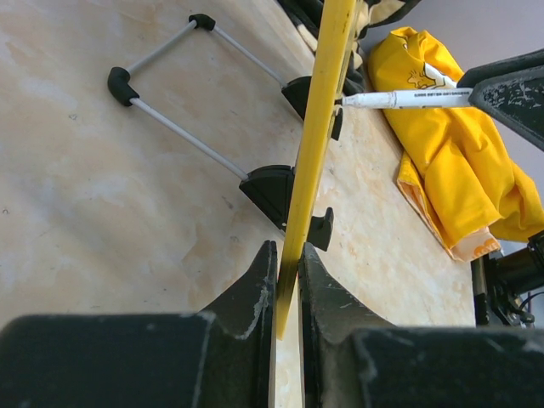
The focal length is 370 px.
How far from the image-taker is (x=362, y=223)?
35.4 cm

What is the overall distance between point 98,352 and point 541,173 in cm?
95.9

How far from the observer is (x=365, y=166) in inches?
16.90

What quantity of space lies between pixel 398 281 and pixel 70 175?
290 mm

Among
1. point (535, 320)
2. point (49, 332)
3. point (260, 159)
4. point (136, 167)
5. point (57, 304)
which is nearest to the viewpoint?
point (49, 332)

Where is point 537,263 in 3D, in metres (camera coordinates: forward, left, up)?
(0.513, -0.388, -0.087)

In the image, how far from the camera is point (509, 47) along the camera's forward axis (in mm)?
689

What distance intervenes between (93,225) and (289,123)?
0.222 metres

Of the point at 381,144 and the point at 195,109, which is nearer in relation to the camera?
the point at 195,109

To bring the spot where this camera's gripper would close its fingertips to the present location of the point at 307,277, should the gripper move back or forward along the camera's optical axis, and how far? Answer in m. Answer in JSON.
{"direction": "back", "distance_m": 0.041}

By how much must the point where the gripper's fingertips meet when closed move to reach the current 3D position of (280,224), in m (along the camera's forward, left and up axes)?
(0.093, 0.001, 0.006)

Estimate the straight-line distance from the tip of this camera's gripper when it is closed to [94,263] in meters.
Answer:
0.085

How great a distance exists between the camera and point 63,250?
157 millimetres

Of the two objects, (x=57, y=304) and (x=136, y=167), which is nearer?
(x=57, y=304)

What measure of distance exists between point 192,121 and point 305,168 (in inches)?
6.69

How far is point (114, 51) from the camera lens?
0.236 metres

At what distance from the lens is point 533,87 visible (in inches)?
7.26

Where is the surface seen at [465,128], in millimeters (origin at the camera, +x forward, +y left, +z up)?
(514, -279, 109)

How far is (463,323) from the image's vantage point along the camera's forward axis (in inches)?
16.05

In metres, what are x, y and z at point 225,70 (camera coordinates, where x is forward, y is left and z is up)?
(0.317, 0.039, 0.114)

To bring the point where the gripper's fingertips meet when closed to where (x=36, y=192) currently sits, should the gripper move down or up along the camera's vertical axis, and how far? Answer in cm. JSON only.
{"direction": "up", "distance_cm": 2.4}

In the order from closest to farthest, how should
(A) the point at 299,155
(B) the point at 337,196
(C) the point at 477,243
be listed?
(A) the point at 299,155, (B) the point at 337,196, (C) the point at 477,243

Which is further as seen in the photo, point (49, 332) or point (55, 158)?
point (55, 158)

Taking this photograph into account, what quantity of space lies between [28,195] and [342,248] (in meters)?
0.225

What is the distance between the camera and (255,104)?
32.4 centimetres

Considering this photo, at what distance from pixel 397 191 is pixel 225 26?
0.280m

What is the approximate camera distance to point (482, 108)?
0.635 feet
